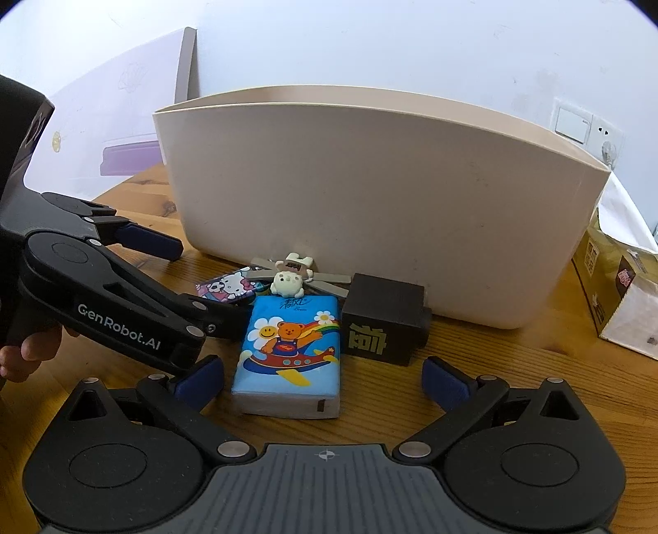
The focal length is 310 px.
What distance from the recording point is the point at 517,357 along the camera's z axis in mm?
160

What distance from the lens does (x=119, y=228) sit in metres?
0.176

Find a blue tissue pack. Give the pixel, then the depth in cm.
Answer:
(290, 353), 13.7 cm

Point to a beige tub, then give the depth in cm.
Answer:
(370,197), 13.7 cm

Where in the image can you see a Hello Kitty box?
(226, 288)

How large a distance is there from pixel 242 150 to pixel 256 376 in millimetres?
111

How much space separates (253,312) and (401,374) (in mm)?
84

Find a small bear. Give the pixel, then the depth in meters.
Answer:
(290,279), 0.162 meters

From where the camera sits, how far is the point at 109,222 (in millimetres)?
162

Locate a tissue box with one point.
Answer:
[617, 304]

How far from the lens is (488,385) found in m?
0.083

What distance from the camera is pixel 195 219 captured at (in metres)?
0.200

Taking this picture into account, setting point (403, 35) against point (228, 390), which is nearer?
point (228, 390)

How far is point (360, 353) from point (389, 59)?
1.827 feet

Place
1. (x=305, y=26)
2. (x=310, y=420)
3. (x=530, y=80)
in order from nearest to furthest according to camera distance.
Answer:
(x=310, y=420) → (x=530, y=80) → (x=305, y=26)

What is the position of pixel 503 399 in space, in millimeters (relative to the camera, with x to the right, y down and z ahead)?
(53, 33, 77)

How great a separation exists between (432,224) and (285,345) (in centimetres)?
8.9

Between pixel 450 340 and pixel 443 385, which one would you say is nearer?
pixel 443 385

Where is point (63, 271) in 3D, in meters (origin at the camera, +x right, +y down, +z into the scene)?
(-0.095, -0.006, 0.080)

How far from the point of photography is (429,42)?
40.2cm

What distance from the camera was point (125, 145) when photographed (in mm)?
643

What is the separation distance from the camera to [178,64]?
0.502m

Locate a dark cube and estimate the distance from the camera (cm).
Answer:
(383, 329), 14.6 cm
